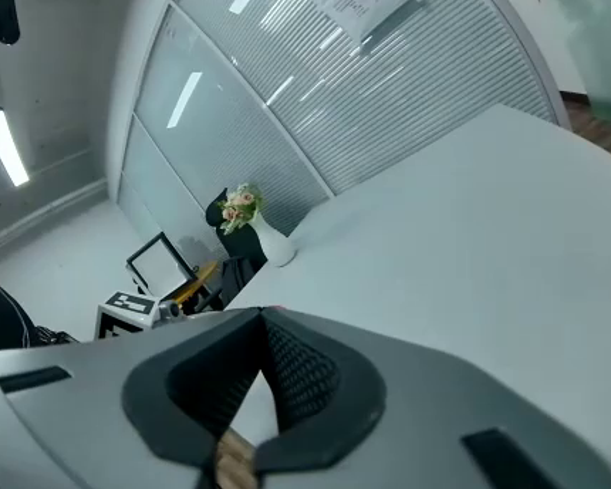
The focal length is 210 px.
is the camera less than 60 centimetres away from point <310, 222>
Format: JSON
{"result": false}

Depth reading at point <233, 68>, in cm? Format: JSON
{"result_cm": 88}

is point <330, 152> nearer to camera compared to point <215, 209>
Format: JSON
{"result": true}

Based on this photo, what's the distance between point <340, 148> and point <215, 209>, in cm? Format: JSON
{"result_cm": 84}

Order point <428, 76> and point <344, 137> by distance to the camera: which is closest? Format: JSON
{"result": "point <428, 76>"}

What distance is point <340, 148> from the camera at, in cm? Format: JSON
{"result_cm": 98}

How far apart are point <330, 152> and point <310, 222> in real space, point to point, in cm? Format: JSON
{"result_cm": 36}

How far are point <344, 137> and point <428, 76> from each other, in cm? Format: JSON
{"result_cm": 45}

